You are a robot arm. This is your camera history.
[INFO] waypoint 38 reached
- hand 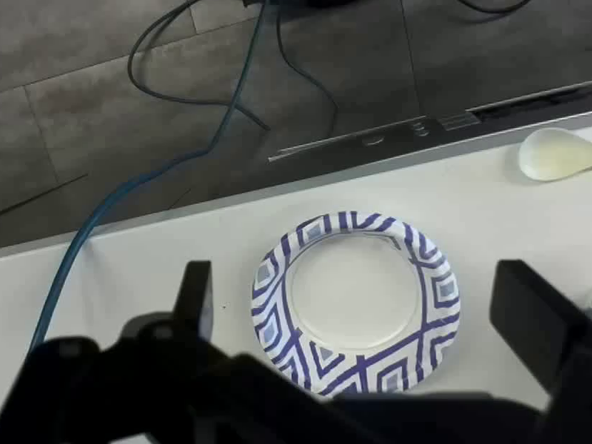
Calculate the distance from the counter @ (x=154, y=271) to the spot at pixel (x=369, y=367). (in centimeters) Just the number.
19.3
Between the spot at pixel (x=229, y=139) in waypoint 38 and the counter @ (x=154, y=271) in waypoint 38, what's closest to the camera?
counter @ (x=154, y=271) in waypoint 38
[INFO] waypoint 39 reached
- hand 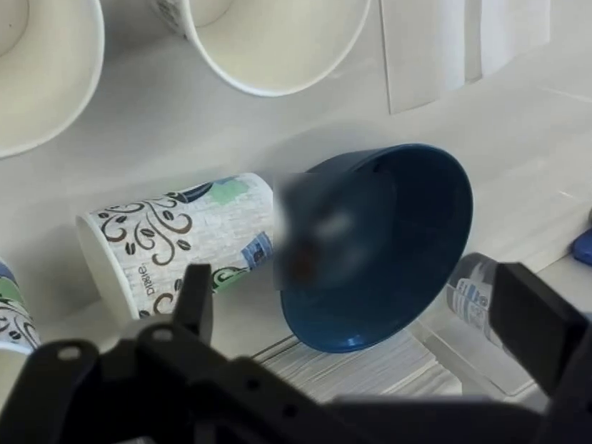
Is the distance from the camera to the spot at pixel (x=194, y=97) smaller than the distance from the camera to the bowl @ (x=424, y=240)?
yes
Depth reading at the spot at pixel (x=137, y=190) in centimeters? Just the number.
34.2
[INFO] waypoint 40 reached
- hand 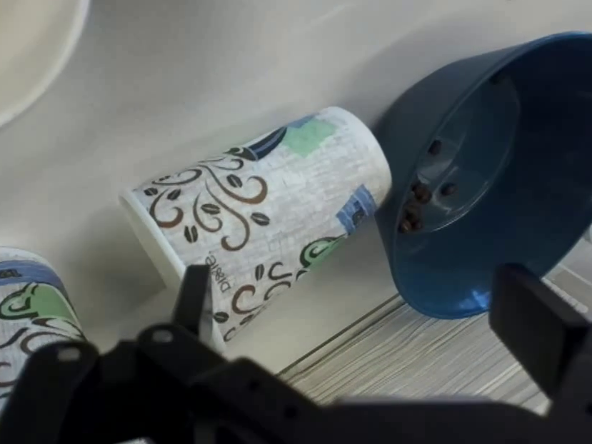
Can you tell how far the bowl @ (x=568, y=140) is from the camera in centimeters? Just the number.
35.0
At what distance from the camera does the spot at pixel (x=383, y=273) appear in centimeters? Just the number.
39.7
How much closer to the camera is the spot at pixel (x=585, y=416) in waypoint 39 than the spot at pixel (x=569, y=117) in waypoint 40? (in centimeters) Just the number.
25.5
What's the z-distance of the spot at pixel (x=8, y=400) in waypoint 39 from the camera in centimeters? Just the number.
9.1
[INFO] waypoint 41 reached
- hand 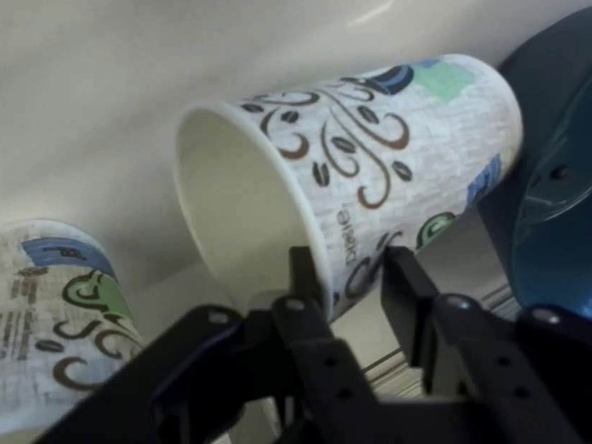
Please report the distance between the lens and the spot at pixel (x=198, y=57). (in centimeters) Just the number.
19.9
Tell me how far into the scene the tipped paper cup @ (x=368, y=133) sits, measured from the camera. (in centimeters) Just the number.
16.0
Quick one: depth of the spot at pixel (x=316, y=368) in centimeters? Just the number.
9.6
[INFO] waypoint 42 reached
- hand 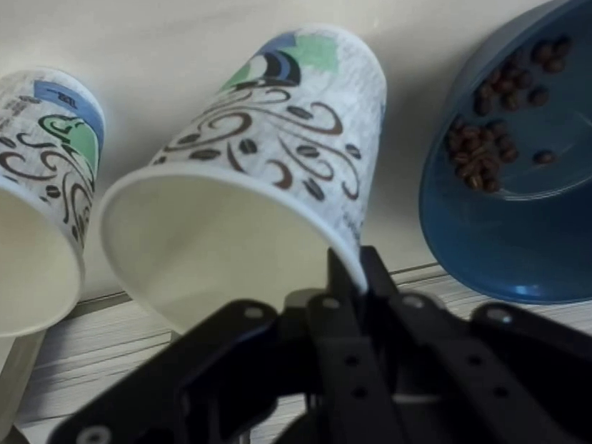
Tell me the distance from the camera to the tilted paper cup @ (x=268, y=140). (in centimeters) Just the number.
15.3
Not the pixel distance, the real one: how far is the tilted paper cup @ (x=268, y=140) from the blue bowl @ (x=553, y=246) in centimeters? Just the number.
23.4
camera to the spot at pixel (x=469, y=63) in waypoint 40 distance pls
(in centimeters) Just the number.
28.7
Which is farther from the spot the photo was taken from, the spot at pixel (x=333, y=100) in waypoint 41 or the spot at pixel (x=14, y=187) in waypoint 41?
spot at pixel (x=14, y=187) in waypoint 41
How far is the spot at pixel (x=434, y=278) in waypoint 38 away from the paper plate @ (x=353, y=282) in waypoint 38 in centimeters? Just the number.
6.5
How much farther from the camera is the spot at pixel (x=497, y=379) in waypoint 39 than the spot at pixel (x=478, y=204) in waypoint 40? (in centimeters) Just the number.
16.0
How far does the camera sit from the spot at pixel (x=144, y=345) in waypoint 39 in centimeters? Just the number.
10.9
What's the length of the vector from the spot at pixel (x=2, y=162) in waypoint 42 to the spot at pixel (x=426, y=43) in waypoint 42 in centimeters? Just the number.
20.7
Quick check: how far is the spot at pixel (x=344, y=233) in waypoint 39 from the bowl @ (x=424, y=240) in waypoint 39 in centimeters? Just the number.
6.8
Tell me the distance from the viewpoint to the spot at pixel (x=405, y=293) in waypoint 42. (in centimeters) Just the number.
13.4
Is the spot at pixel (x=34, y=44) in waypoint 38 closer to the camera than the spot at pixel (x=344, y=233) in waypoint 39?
no
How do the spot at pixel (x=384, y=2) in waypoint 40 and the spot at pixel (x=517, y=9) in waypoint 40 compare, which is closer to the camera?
spot at pixel (x=384, y=2) in waypoint 40
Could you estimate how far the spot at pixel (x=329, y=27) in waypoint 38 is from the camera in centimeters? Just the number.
121.3
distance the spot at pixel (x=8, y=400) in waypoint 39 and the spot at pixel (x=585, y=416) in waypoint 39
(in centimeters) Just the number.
9.7
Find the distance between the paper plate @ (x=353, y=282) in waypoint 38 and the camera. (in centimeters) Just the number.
42.2
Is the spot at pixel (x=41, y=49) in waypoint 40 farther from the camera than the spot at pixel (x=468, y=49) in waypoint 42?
no
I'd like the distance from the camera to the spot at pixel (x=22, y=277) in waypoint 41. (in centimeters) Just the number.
17.0
